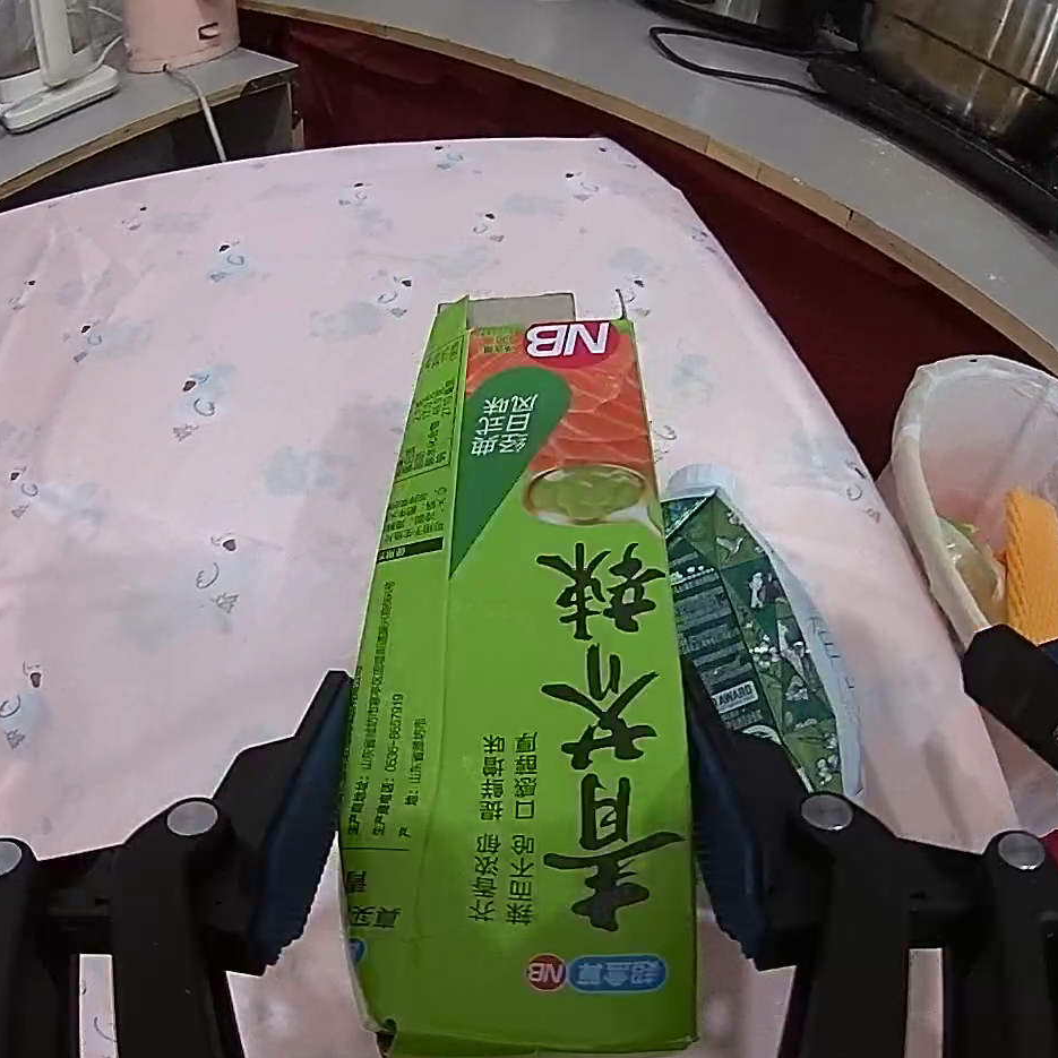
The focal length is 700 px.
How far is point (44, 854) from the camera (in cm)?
16.3
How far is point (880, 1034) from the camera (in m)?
0.042
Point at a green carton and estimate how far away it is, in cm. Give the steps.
Location: (526, 670)
Edge pixels: (354, 690), (681, 674)
Size in the image = √((681 − 354)² + (690 − 674)²) = 327 px
True size ≈ 5.3 cm
Depth = focal length × true size ÷ size in the image = 700 × 5.3 ÷ 327 = 11.3 cm
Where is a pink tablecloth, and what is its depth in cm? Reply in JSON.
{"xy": [49, 501], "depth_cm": 24.3}
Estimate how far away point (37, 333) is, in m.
0.307
